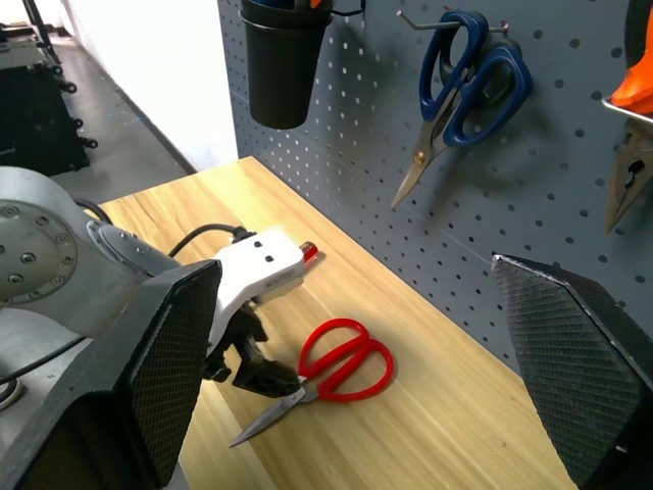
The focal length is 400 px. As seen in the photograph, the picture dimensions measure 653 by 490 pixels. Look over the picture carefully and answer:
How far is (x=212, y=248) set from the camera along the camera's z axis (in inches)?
20.86

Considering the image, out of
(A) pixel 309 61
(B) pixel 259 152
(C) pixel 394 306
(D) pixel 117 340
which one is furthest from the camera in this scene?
(B) pixel 259 152

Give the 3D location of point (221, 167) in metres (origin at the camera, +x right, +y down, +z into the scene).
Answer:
(-0.173, -0.129, 0.688)

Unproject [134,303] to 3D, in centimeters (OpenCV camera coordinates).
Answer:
(-3.5, 1.1, 7.3)

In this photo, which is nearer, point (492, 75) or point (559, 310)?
point (559, 310)

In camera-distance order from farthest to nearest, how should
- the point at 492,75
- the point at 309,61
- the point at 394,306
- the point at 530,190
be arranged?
the point at 394,306 → the point at 309,61 → the point at 530,190 → the point at 492,75

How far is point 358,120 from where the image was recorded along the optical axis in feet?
1.43

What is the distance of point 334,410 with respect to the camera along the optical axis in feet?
1.19

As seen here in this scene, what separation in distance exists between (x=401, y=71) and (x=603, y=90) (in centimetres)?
16.7

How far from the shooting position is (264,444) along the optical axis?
0.34 metres

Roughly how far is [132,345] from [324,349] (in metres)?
0.36

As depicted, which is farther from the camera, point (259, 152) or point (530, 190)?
point (259, 152)

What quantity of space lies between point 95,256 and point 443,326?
0.35 metres

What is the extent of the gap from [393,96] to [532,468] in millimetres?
346

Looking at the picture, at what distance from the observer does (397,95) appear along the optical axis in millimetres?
376

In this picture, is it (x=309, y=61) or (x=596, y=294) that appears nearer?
(x=596, y=294)

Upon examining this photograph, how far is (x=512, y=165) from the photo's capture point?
0.31 m

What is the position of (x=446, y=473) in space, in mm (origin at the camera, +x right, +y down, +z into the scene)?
(101, 188, 323)

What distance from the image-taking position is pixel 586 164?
265 millimetres

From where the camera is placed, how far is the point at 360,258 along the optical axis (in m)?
0.52

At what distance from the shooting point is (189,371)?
8.0cm

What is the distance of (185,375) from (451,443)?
1.084ft

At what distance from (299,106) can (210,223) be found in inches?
9.83
